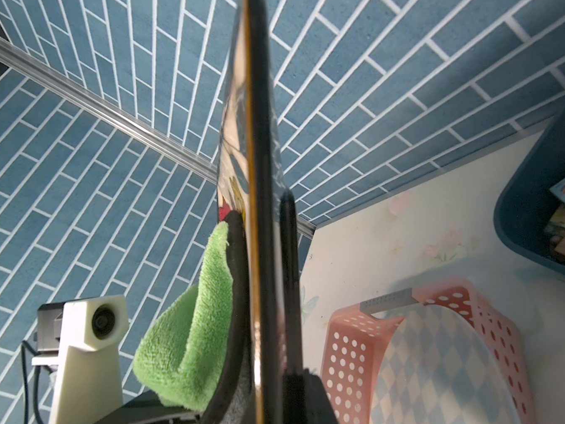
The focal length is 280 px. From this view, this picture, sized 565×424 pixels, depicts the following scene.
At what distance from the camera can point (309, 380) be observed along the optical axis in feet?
0.25

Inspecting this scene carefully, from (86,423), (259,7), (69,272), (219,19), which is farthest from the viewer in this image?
(69,272)

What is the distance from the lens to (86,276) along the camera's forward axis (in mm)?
597

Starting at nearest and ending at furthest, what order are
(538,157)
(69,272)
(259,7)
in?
(259,7), (538,157), (69,272)

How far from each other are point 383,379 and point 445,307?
0.520ft

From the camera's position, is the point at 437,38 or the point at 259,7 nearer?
the point at 259,7

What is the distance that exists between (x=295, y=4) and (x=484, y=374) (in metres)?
0.41

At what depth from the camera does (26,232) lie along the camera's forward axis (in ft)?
1.87

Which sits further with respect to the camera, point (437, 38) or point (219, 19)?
point (219, 19)

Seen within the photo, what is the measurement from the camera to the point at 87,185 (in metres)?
0.64

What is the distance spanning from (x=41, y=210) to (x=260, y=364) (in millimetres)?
727

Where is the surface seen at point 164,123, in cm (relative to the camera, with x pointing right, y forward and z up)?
(-28.5, 68.7, 19.5)

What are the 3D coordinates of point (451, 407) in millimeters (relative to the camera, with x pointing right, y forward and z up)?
(143, 231, -155)

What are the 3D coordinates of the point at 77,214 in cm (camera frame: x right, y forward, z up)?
(-45.6, 61.9, -0.7)

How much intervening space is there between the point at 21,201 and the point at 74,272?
173mm

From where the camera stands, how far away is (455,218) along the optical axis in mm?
413

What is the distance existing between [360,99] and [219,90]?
25.9 centimetres

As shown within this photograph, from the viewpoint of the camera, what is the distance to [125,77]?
0.59 meters

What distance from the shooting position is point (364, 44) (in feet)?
1.23

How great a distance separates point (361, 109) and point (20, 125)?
713 millimetres

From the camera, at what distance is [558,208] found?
0.939ft

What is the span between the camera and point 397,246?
1.608 ft

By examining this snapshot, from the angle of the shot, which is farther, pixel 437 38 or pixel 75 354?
pixel 437 38
